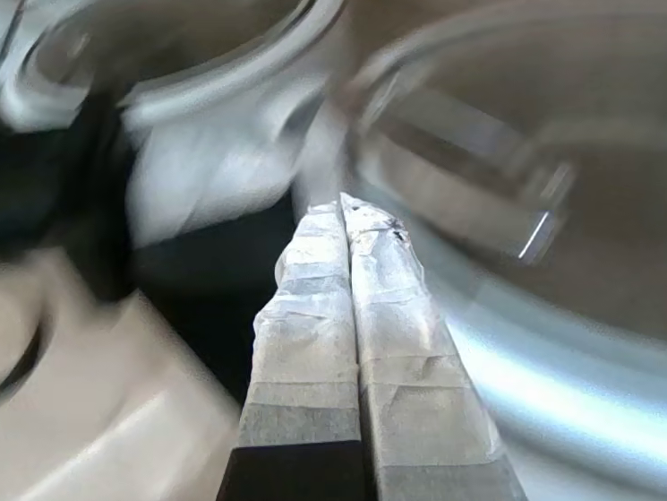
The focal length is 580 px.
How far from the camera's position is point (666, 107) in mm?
399

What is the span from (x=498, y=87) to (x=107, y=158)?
0.261m

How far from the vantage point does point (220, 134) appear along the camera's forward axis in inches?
17.81

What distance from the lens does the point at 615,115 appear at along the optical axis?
41.0 centimetres

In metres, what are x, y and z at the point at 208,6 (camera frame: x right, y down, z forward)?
(-0.135, -0.260, 0.605)

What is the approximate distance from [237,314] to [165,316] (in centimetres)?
5.8

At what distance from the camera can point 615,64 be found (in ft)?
1.292

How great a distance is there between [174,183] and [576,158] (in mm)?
310

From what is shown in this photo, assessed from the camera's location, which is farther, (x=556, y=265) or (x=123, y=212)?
(x=556, y=265)

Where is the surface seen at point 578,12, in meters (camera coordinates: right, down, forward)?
(0.159, -0.155, 0.383)

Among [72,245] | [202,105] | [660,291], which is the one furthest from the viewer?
[202,105]

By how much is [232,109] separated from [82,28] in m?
0.245

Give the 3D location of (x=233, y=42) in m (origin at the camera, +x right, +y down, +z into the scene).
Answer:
(-0.104, -0.214, 0.586)

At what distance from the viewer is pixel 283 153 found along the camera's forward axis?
0.460m

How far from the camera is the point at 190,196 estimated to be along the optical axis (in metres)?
0.488

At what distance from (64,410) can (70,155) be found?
225 mm

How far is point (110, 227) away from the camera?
234 mm

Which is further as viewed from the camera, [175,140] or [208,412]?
[175,140]

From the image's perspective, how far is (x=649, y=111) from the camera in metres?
0.404

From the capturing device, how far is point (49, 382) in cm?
40.4

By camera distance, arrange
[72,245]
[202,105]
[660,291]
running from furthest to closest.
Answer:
[202,105], [660,291], [72,245]

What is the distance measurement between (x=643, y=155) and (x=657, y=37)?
0.077 meters

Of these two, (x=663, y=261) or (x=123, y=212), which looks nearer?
(x=123, y=212)
